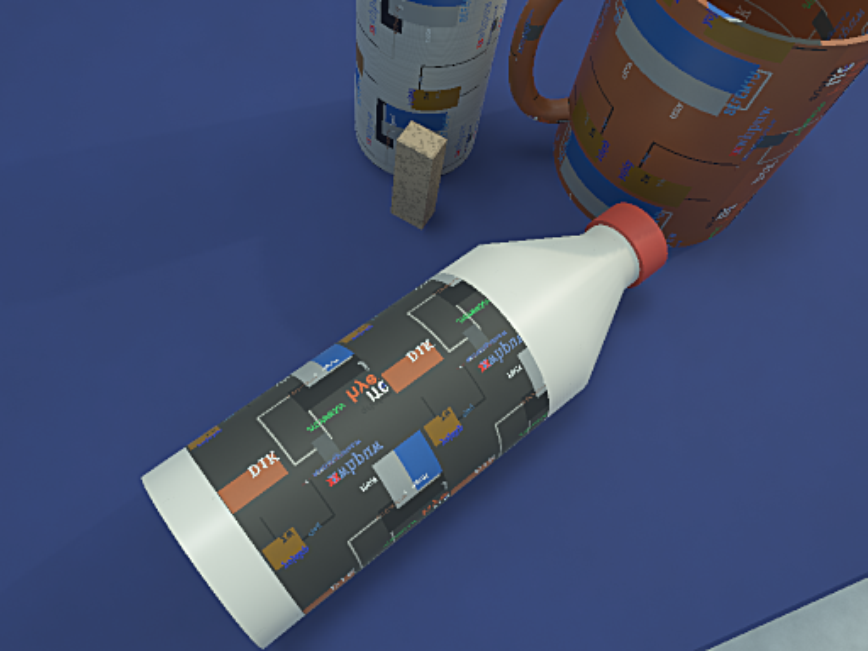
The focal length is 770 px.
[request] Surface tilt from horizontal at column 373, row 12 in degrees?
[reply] 90
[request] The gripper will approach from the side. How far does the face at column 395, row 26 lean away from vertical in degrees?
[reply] 0
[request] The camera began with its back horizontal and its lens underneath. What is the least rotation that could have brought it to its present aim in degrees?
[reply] 24
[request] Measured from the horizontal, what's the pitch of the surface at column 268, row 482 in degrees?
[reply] 0
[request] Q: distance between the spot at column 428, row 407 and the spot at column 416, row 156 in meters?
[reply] 0.10
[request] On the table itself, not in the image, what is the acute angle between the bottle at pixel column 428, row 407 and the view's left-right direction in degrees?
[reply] 39
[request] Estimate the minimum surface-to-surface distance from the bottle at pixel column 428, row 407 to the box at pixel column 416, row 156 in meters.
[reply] 0.03
